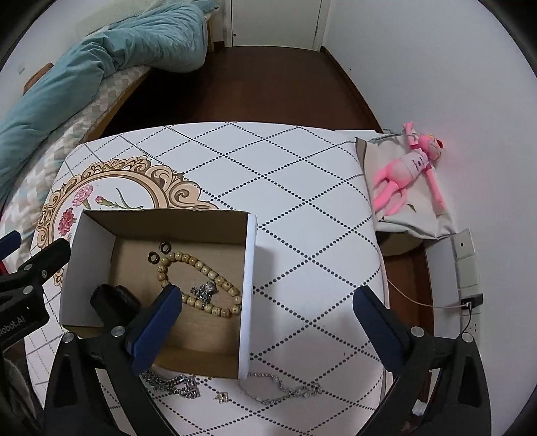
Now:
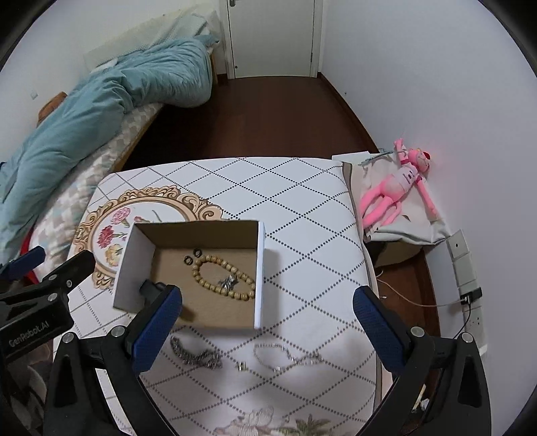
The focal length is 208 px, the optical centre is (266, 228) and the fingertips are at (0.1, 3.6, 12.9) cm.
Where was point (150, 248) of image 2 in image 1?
[108, 240]
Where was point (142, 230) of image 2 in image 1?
[95, 218]
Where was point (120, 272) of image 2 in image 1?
[66, 273]
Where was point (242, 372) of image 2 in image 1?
[224, 403]
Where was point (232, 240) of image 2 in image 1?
[211, 234]
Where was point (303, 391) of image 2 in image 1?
[297, 424]
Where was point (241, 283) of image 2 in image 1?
[221, 294]
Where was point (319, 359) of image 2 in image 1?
[317, 390]
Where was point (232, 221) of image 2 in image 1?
[214, 208]
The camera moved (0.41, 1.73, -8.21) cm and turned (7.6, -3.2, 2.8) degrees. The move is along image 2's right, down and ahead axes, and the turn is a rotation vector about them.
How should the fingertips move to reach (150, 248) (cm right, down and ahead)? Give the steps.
In image 1: (108, 240)
Lens distortion: too large to triangulate
Estimated depth: about 27.7 cm
Right of the camera: about -17.5 cm
Down from the camera: about 3.1 cm
Offset = (right, down, depth) - fingertips = (-17.5, 3.1, 27.7) - (0.1, 3.6, 12.9) = (-17.6, -0.5, 14.8) cm
If I closed now, would that point be between the fingertips? no
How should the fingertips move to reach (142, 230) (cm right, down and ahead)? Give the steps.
In image 1: (95, 218)
Lens distortion: too large to triangulate
Estimated depth: about 24.9 cm
Right of the camera: about -17.1 cm
Down from the camera: about 0.3 cm
Offset = (right, down, depth) - fingertips = (-17.1, 0.3, 24.9) - (0.1, 3.6, 12.9) = (-17.2, -3.3, 12.0) cm
If I closed now, would that point be between the fingertips? no
